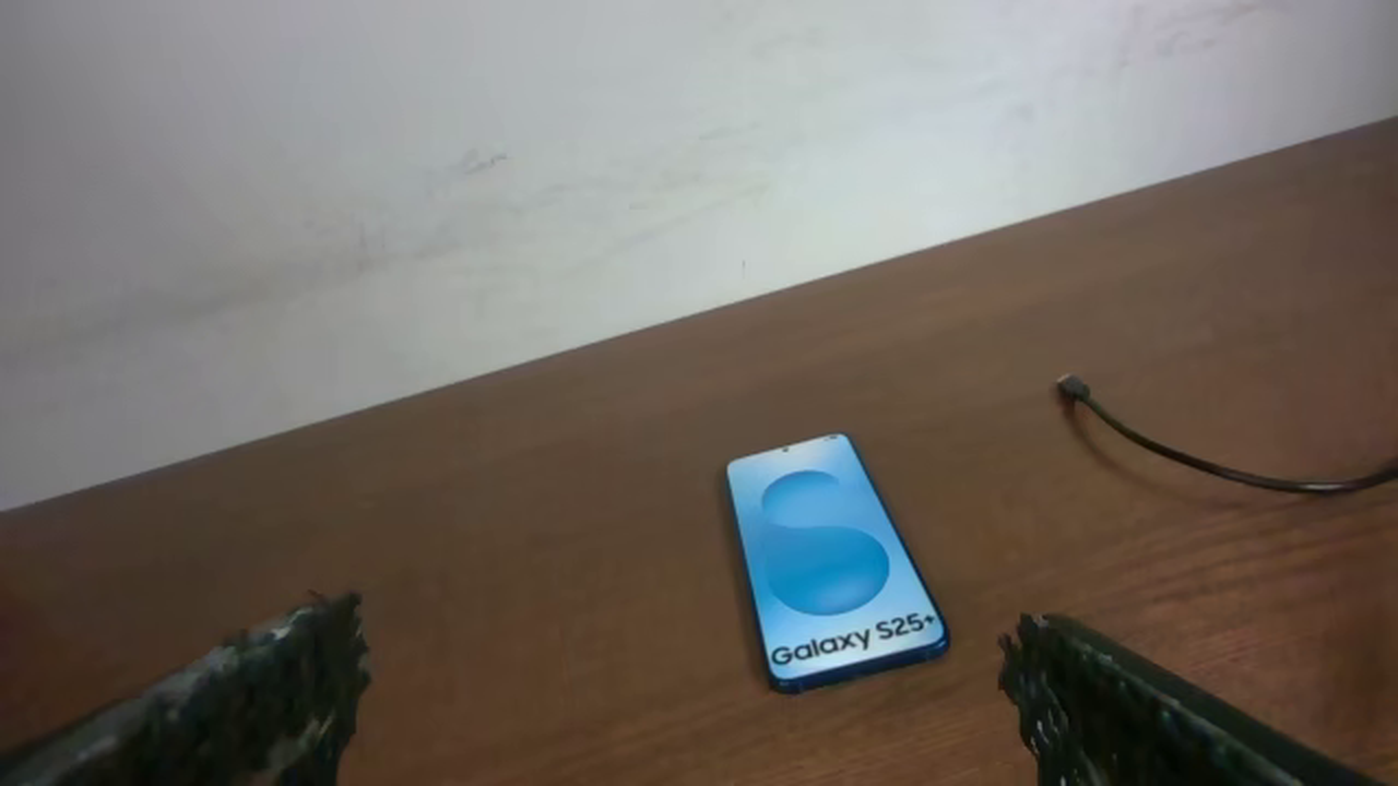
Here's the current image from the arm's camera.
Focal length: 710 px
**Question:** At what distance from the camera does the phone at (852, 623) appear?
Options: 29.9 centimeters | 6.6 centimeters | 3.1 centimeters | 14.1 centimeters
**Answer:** 29.9 centimeters

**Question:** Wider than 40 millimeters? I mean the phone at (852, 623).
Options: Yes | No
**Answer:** Yes

